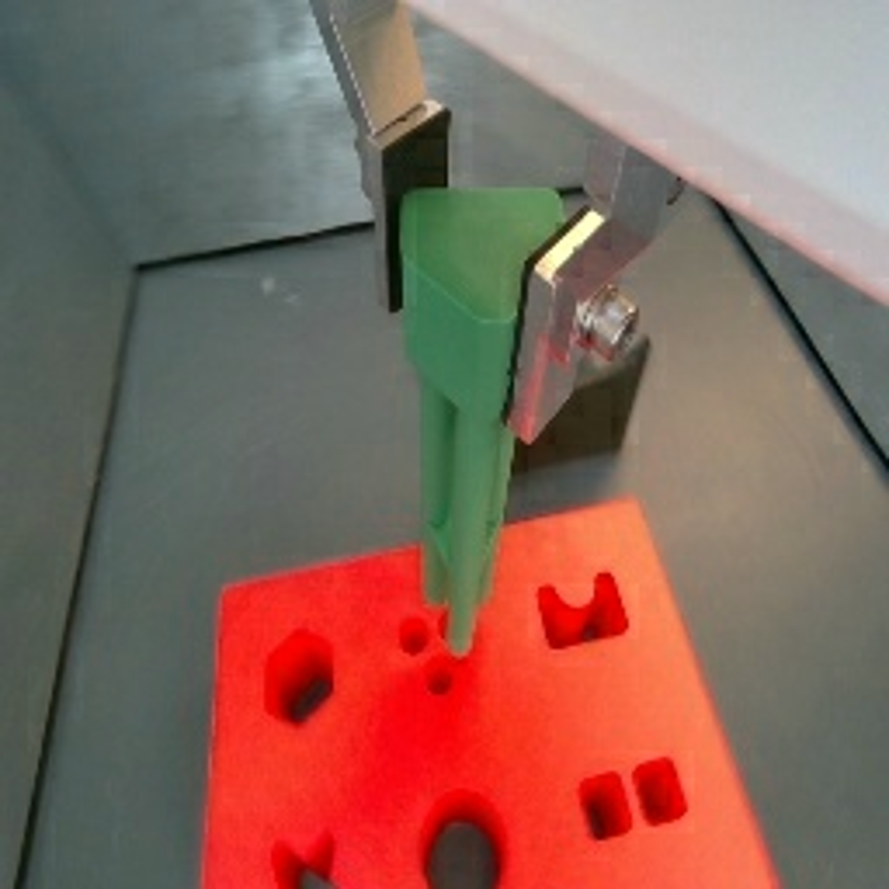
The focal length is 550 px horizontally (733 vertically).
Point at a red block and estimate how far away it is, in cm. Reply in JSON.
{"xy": [581, 734], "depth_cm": 24.5}
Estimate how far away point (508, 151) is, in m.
0.501
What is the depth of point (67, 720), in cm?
30.3
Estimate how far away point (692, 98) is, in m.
0.065
